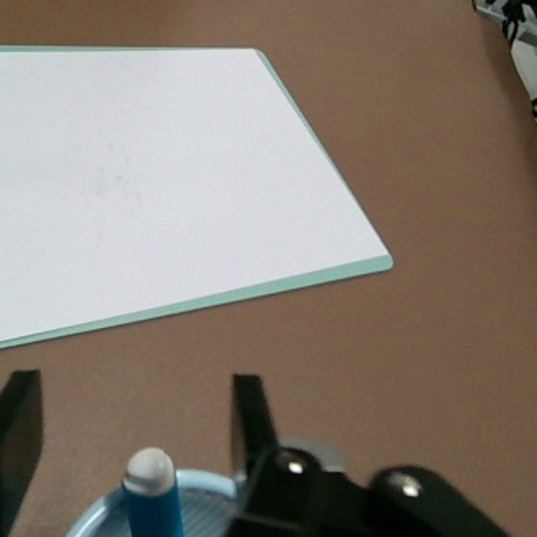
(1) How much do the fingers need to go left or right to get in line with the blue marker at 150,482? Give it in millimetres. No need to be exact. Format: JSON Positive means right.
Solution: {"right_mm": 3}
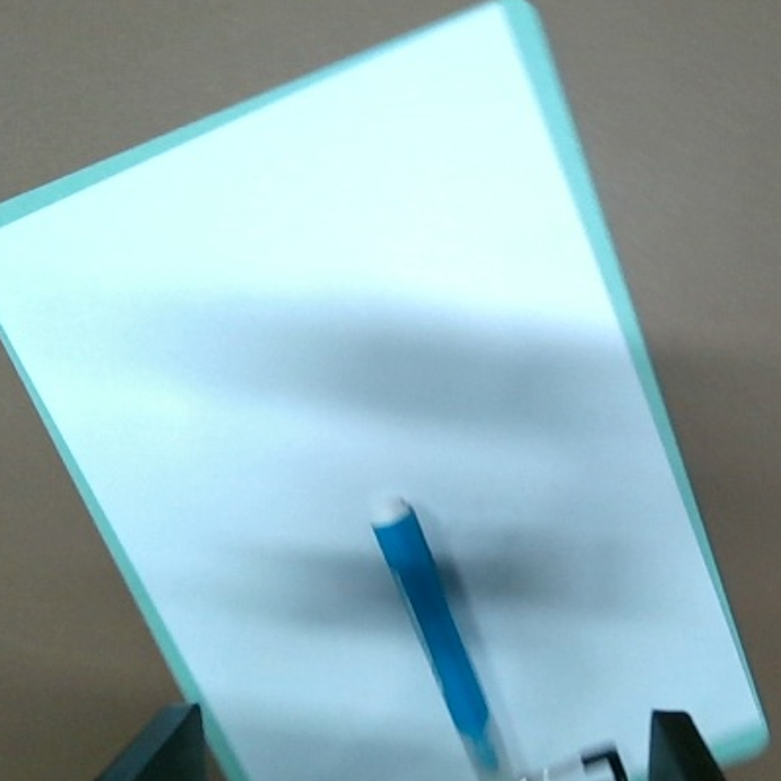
(2) How much do the fingers need to go left or right to get in line with the blue marker at 397,528? Give it in millimetres. No need to be exact. Format: JSON Positive means right.
Solution: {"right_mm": -20}
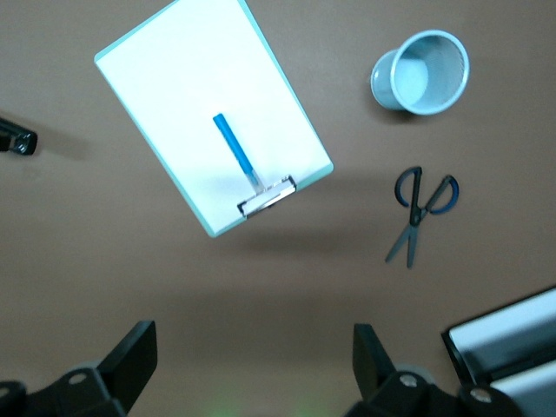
(3) How much do the fingers need to go left or right to get in line with the blue marker at 219,119? Give it in millimetres. No need to be exact. Format: JSON Count right as positive.
Solution: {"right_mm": -72}
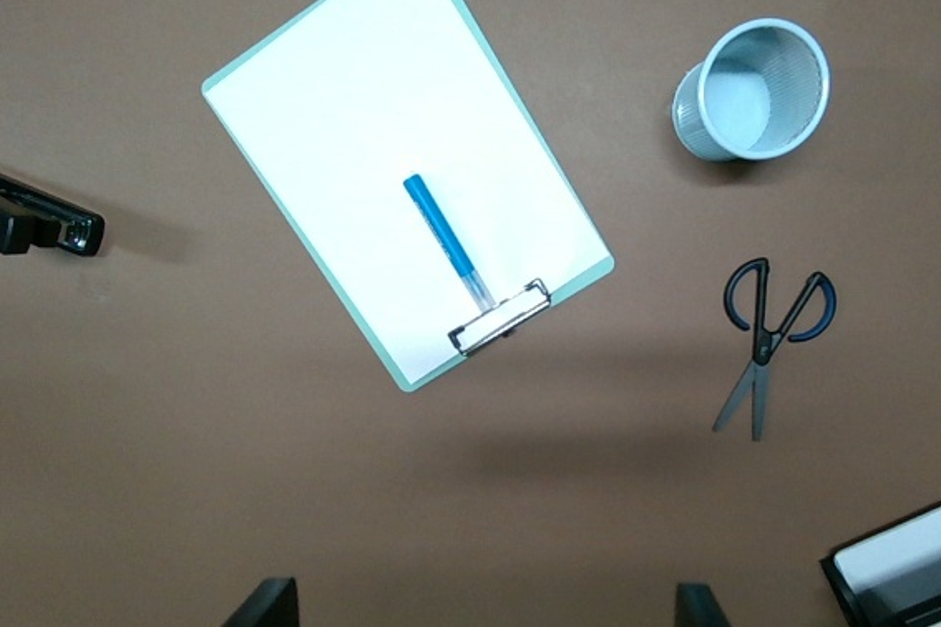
(4) How much do the fingers need to go left or right to get in line with the blue marker at 415,184? Give it in millimetres. No need to be exact. Format: JSON Positive means right.
Solution: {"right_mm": -85}
